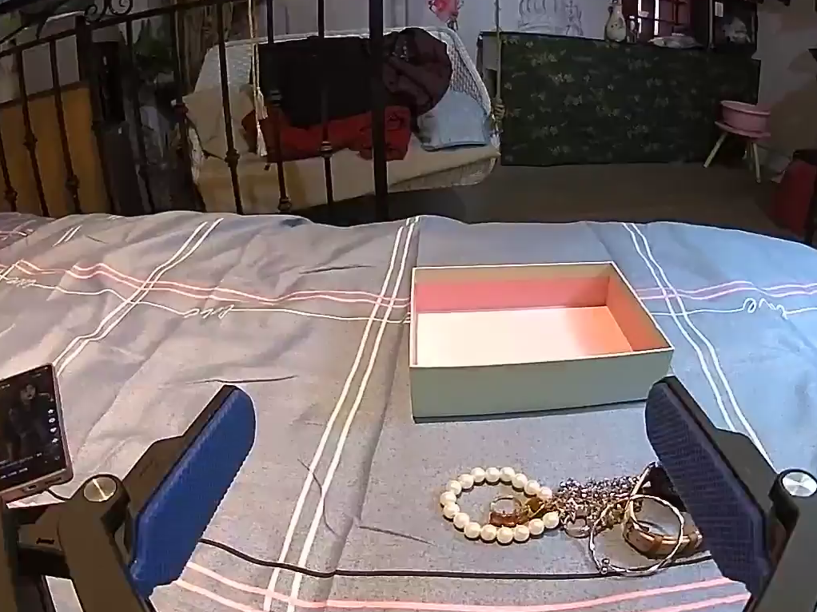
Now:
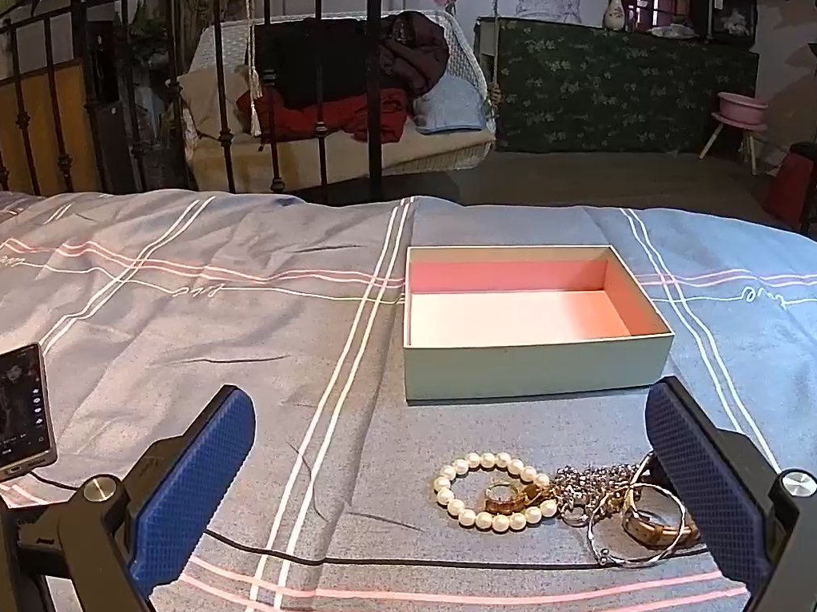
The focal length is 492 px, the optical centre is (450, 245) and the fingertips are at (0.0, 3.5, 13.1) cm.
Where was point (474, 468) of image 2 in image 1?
[479, 483]
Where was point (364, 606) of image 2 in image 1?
out of view
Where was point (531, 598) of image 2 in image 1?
[534, 606]
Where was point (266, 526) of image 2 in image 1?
[279, 541]
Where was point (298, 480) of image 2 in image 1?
[309, 496]
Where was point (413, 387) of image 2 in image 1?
[420, 405]
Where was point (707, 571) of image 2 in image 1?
[706, 579]
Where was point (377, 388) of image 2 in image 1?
[385, 407]
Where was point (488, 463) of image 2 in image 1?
[492, 478]
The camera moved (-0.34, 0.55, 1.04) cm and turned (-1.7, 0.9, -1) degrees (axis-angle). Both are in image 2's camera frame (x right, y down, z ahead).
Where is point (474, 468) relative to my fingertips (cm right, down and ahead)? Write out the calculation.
Match in image 1: (479, 483)
Lens distortion: too large to triangulate
Depth by eye: about 28.5 cm
Right of the camera: about 1.5 cm
Down from the camera: about 14.0 cm
From the fingertips = (right, down, depth) - fingertips = (1.5, 14.0, 28.5) - (0.0, 3.5, 13.1) = (1.5, 10.5, 15.4) cm
Between the fingers? no
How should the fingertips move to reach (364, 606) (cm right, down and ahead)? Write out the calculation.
Match in image 1: out of view, so can't triangulate
Depth by eye: about 19.1 cm
Right of the camera: about -4.3 cm
Down from the camera: about 17.7 cm
From the fingertips = (right, down, depth) - fingertips = (-4.3, 17.7, 19.1) - (0.0, 3.5, 13.1) = (-4.3, 14.2, 6.0) cm
Between the fingers? no
